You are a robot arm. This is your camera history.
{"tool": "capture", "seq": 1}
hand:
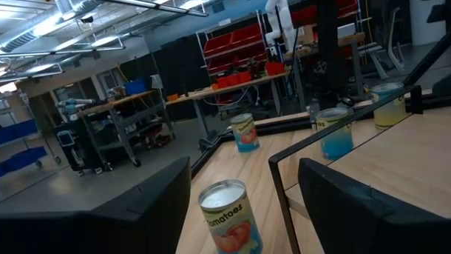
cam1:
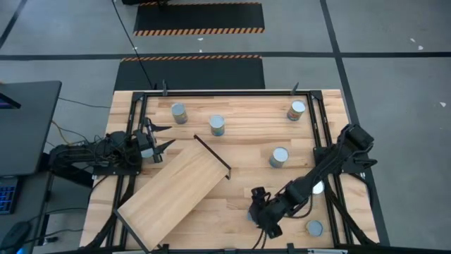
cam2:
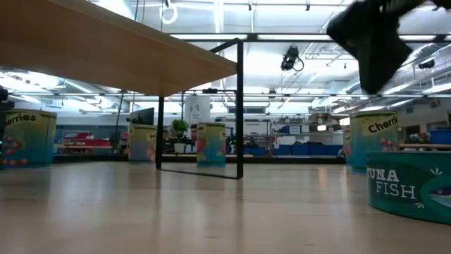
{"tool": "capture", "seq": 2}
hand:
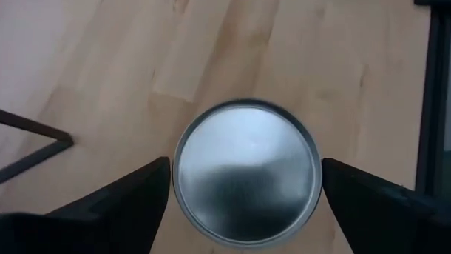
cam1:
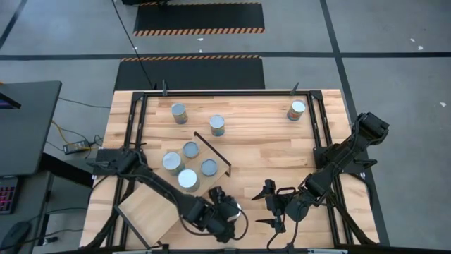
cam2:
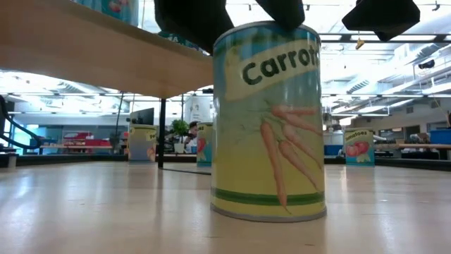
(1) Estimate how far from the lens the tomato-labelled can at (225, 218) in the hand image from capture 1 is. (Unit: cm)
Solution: 30
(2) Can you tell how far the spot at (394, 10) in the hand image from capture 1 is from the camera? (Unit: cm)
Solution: 350
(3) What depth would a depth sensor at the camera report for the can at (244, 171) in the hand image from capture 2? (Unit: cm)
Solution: 11
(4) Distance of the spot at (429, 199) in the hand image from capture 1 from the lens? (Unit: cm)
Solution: 15
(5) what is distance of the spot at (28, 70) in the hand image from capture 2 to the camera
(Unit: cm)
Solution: 24
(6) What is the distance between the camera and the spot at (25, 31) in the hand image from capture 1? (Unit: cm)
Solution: 408
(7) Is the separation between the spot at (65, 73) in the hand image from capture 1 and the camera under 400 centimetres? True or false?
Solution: False.
